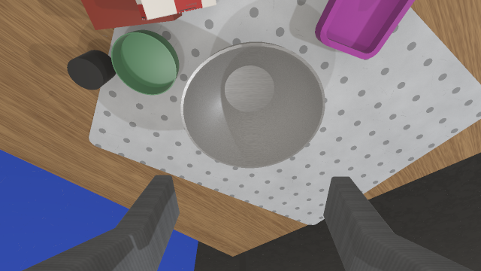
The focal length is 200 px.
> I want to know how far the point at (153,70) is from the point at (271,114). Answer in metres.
0.148
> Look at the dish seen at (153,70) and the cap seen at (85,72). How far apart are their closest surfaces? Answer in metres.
0.008
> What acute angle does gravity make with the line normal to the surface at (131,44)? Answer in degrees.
0
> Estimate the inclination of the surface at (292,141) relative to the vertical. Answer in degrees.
18
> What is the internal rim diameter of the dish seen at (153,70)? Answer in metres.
0.063
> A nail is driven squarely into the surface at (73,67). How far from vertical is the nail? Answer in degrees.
0
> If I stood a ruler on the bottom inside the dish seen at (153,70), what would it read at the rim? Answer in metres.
0.017
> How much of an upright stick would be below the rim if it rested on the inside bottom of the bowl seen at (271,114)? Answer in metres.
0.063
